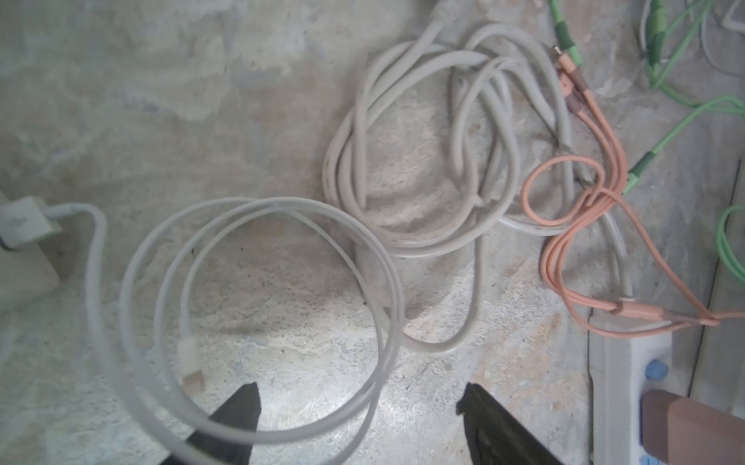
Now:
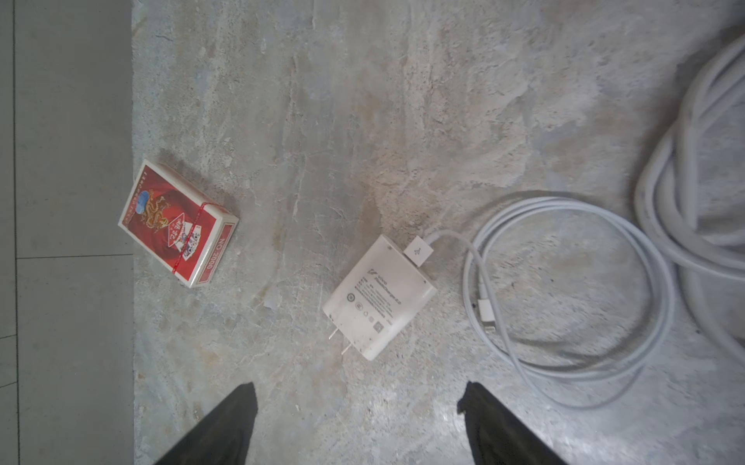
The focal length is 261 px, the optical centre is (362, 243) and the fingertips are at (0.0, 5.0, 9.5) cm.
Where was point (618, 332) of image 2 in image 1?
[303, 307]
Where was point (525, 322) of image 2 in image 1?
[206, 300]
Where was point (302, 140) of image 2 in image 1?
out of view
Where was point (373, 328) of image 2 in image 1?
out of view
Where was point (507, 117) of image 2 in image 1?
[202, 31]
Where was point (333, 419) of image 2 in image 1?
out of view
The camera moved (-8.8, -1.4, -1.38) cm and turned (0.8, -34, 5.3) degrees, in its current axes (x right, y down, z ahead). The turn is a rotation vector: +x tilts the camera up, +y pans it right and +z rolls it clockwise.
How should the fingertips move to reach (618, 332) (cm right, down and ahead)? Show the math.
Match in image 1: (303, 307)
Lens distortion: small
Without the rotation = (303, 307) rotated by (-0.8, 34, -5.3) degrees = (470, 312)
Parallax in x = 470 - 618 = -148 px
Pixels from centre = 470 - 362 = 108 px
Depth = (focal length * move right - pixels from centre * move ahead) / parallax = (261 * (-8.8) - 108 * (-1.38)) / (-148) = (-2296.8 - (-149.04)) / (-148) = -2147.76 / (-148) = 14.5 cm
Right of the camera ~ 14.3 cm
Down from the camera ~ 4.6 cm
Offset = (right, down, depth) - fingertips = (14.3, 4.6, 14.5) - (0.0, 5.0, 9.5) = (14.3, -0.4, 5.0) cm
Between the fingers? no
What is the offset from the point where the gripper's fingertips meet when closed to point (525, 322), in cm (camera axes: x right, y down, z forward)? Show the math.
Match in image 1: (206, 300)
Lens distortion: small
Without the rotation = (206, 300) rotated by (-0.8, 34, -5.3) degrees = (381, 301)
Parallax in x = 381 - 525 = -144 px
Pixels from centre = 381 - 362 = 19 px
Depth = (focal length * move right - pixels from centre * move ahead) / parallax = (261 * (-8.8) - 19 * (-1.38)) / (-144) = (-2296.8 - (-26.22)) / (-144) = -2270.58 / (-144) = 15.8 cm
Right of the camera ~ 10.0 cm
Down from the camera ~ 4.5 cm
Offset = (right, down, depth) - fingertips = (10.0, 4.5, 15.8) - (0.0, 5.0, 9.5) = (10.0, -0.5, 6.3) cm
Between the fingers? no
